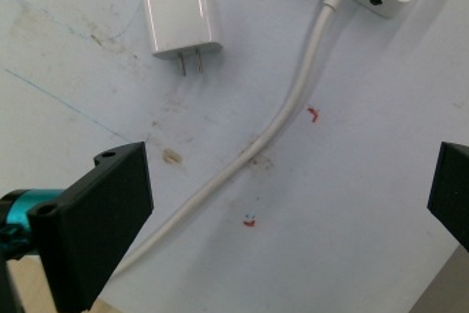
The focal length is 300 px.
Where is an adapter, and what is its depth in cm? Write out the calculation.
Pixel: (178, 4)
Opposite edges: (150, 32), (218, 19)
Span in the image = √((218 - 150)² + (32 - 19)²) = 69 px
Physical span ≈ 4.6 cm
Depth = focal length · physical span / span in the image = 300 · 4.6 / 69 = 20.0 cm
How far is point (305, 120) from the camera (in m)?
0.220
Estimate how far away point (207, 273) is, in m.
0.241
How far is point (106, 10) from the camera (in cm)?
22.1
